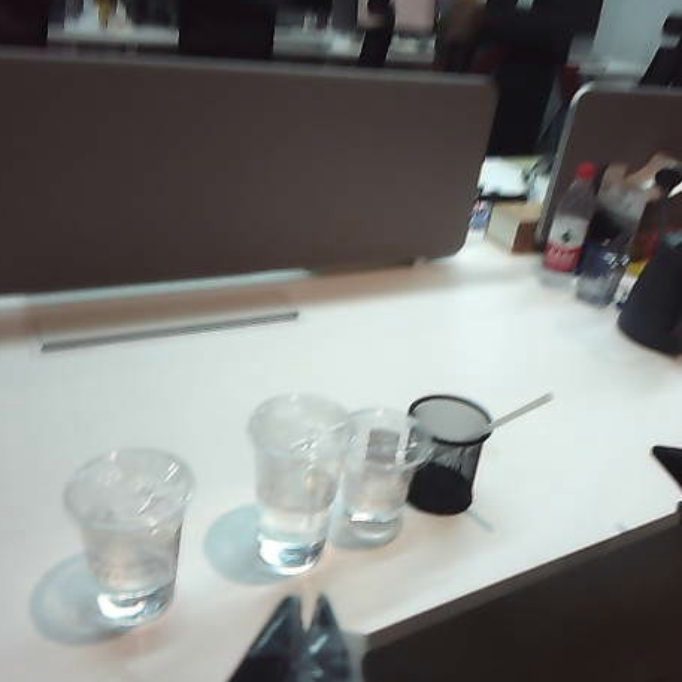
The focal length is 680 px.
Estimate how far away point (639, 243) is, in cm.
148.3
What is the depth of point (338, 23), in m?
4.235
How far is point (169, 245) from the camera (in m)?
1.074
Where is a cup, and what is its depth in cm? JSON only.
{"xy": [126, 499], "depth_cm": 52.9}
